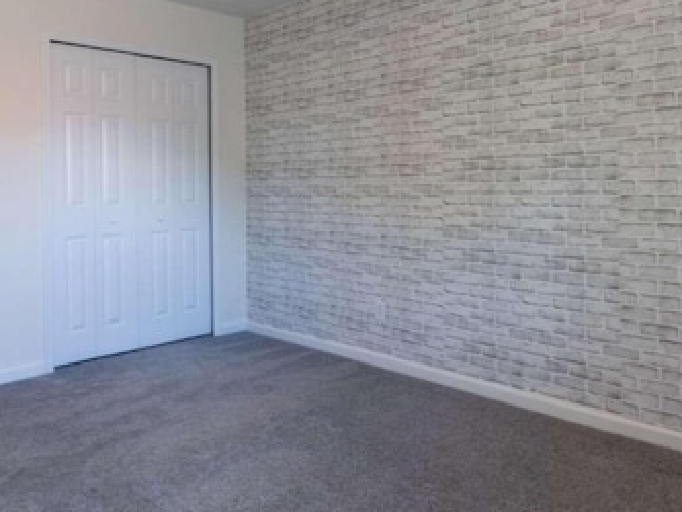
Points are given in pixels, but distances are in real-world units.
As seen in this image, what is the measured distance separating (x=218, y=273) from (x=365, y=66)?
1.95 metres

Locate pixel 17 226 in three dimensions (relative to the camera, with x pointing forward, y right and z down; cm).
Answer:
(354, -196, -18)

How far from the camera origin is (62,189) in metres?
3.80

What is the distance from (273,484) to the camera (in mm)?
2476

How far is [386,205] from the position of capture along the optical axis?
3888 millimetres

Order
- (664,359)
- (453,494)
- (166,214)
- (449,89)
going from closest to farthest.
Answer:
(453,494), (664,359), (449,89), (166,214)

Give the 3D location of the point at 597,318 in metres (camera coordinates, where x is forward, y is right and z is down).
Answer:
(3.06, 1.19, 0.28)

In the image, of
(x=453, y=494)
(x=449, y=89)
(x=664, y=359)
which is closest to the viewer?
(x=453, y=494)

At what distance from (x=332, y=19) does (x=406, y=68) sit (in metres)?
0.76

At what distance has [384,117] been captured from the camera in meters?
3.84

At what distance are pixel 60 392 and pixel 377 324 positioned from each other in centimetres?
194

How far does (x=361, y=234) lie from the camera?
4053 mm

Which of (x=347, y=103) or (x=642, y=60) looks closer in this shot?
(x=642, y=60)

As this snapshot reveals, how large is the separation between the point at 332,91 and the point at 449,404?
2.12m

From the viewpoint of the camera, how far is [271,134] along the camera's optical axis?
4.58 meters

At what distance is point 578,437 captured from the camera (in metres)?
3.02

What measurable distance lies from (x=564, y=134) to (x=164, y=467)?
2.39 metres

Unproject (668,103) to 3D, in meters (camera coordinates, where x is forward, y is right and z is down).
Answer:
(2.74, 1.40, -0.67)

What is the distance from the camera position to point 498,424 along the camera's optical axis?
3.14 meters

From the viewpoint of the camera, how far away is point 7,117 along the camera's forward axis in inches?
135

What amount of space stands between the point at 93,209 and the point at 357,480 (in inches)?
100

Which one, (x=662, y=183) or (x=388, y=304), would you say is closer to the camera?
(x=662, y=183)

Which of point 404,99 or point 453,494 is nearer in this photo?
point 453,494
